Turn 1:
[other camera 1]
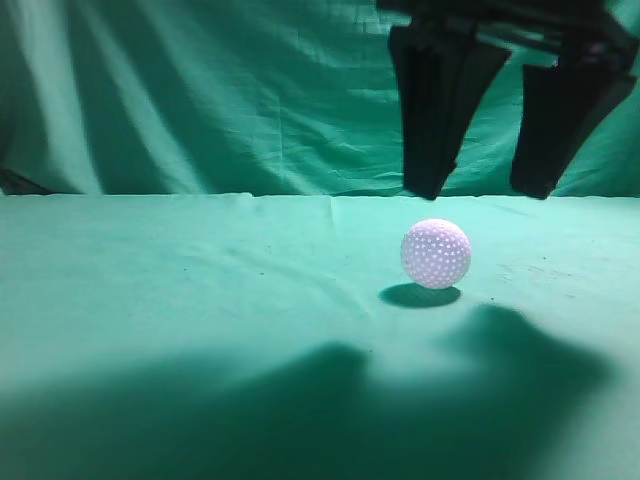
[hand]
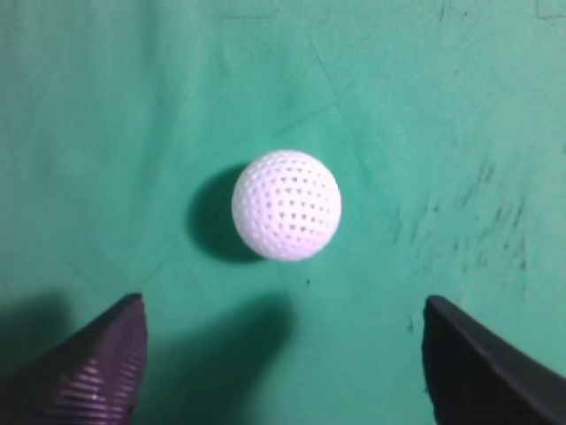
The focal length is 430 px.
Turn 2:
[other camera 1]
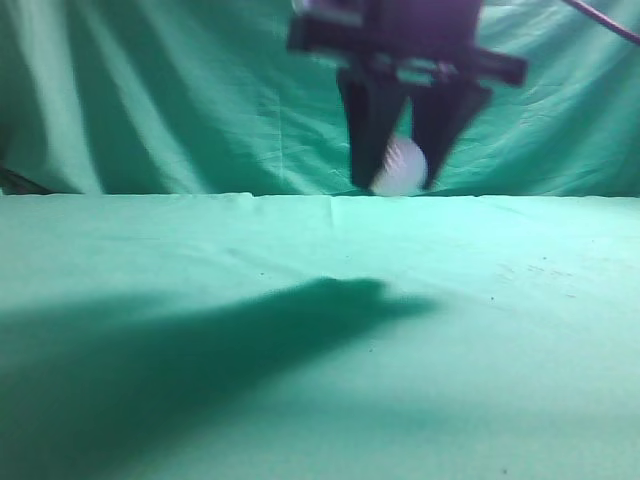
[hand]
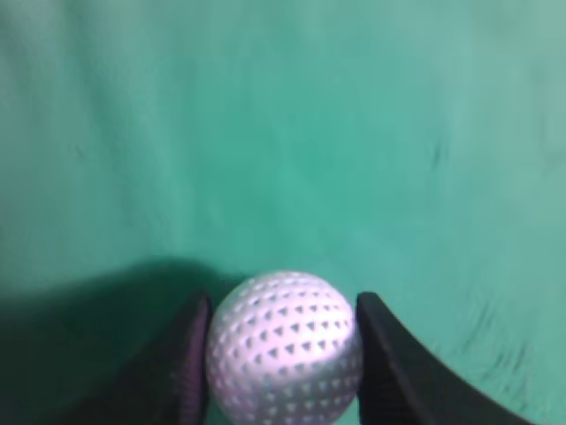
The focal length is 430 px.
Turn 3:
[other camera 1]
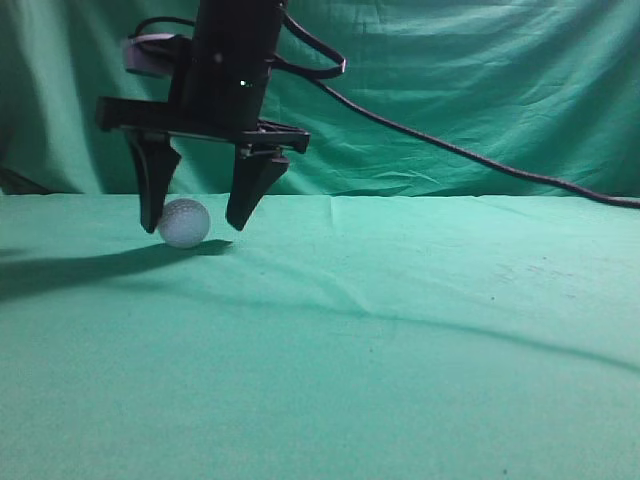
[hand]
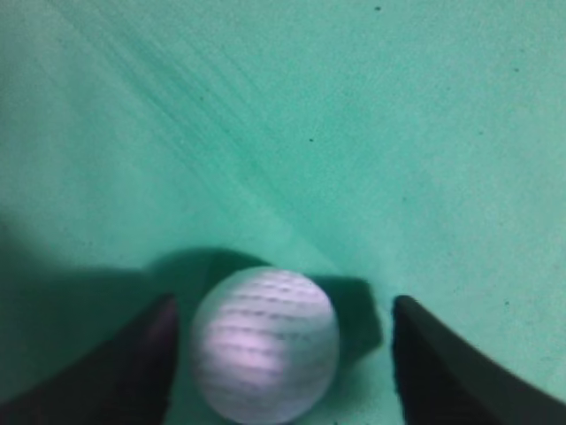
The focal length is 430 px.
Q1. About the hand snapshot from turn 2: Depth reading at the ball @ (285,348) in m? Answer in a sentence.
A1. Relative to the camera, the ball @ (285,348) sits at a depth of 0.091 m.

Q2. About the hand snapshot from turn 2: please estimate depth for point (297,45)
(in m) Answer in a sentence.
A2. The camera depth at point (297,45) is 0.163 m.

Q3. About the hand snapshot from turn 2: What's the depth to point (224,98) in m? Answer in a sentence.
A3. Point (224,98) sits 0.168 m from the camera.

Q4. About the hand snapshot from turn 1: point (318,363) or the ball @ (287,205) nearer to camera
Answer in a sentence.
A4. For point (318,363) versus the ball @ (287,205), closer to the camera is the ball @ (287,205).

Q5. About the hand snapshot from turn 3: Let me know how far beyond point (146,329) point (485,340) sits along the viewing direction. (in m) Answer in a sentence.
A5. The depth of point (485,340) exceeds that of point (146,329) by 0.038 m.

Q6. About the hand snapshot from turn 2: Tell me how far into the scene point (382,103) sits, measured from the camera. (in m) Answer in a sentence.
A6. Point (382,103) sits 0.166 m from the camera.

